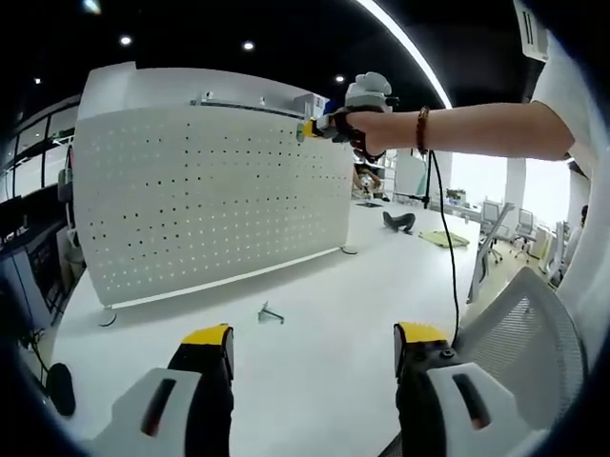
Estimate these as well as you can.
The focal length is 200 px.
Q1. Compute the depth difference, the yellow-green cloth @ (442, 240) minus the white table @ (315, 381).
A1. 57.4 centimetres

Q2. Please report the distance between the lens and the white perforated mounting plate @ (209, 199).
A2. 34.9 centimetres

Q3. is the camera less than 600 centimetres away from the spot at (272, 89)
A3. Yep

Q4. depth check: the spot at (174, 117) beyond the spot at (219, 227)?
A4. Nope

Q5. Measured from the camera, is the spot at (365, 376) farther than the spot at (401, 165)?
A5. Nope

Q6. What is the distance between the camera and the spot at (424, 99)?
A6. 313.1 centimetres

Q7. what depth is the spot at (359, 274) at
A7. 49.4 centimetres

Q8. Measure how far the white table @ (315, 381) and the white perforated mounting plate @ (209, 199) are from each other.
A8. 35.3 centimetres

